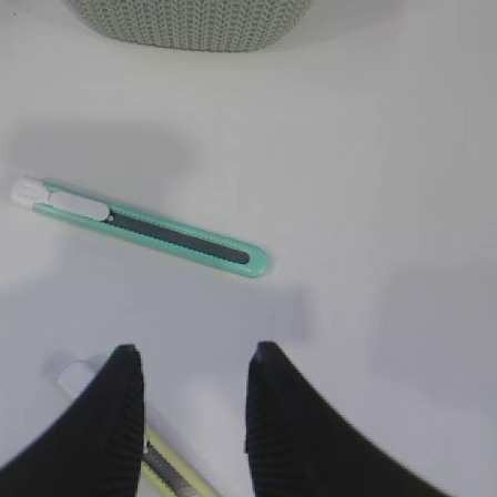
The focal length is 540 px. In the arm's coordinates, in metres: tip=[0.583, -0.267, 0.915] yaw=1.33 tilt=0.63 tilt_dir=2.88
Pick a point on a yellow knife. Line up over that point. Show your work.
Yellow knife: at (183, 482)
Where the gripper would land: (183, 358)
Offset right in the picture ~ -0.001 m
Offset up in the picture ~ -0.051 m
Picture right, in the arm's axes = (cos(yaw), sin(yaw)) = (cos(1.33), sin(1.33)) = (0.238, 0.971)
Picture up, in the arm's axes = (-sin(yaw), cos(yaw)) = (-0.971, 0.238)
Move = offset right * picture right + offset up * picture up = -0.001 * (0.238, 0.971) + (-0.051) * (-0.971, 0.238) = (0.049, -0.013) m
Target = tip + move = (0.583, -0.267) + (0.049, -0.013) = (0.632, -0.280) m
Distance to move = sqrt(0.049**2 + (-0.013)**2) = 0.051 m
Lined up before the move (within 0.02 m)? 0.051 >= 0.02, so no
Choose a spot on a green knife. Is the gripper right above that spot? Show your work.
Green knife: at (139, 226)
Where the gripper would land: (183, 358)
Offset right in the picture ~ -0.022 m
Offset up in the picture ~ 0.063 m
Picture right, in the arm's axes = (cos(yaw), sin(yaw)) = (cos(1.33), sin(1.33)) = (0.238, 0.971)
Picture up, in the arm's axes = (-sin(yaw), cos(yaw)) = (-0.971, 0.238)
Move = offset right * picture right + offset up * picture up = -0.022 * (0.238, 0.971) + 0.063 * (-0.971, 0.238) = (-0.066, -0.006) m
Target = tip + move = (0.583, -0.267) + (-0.066, -0.006) = (0.517, -0.273) m
Distance to move = sqrt((-0.066)**2 + (-0.006)**2) = 0.066 m
Lined up (within 0.02 m)? 0.066 >= 0.02, so no
